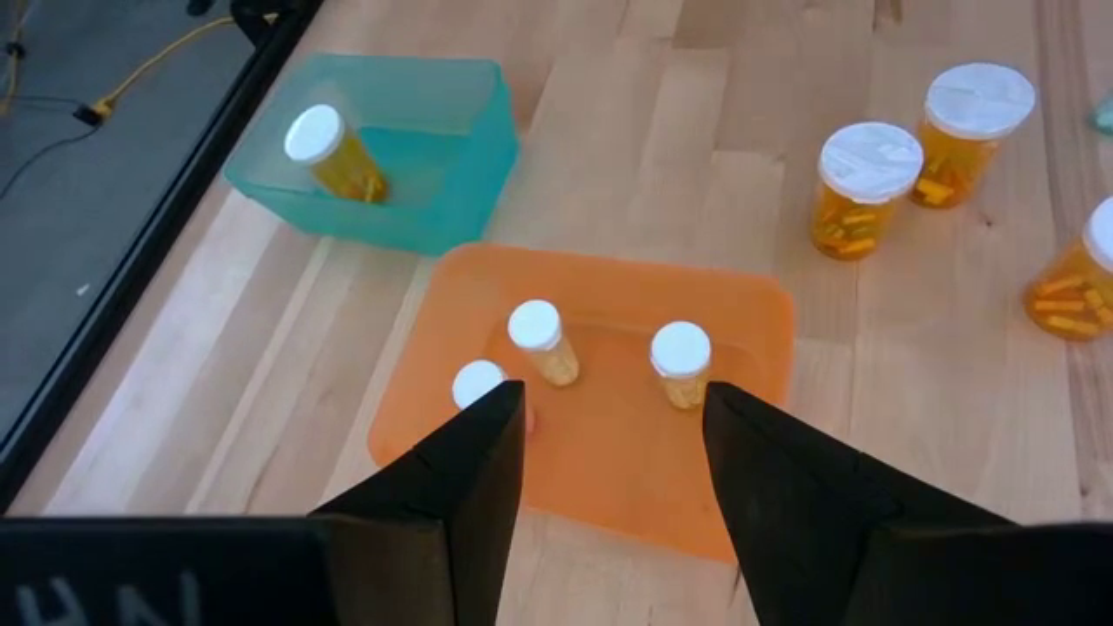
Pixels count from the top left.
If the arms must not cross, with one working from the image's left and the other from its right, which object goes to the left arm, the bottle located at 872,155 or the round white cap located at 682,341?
the round white cap
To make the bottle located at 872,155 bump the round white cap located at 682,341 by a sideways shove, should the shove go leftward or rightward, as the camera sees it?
leftward
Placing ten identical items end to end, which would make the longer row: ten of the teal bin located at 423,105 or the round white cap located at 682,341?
the teal bin
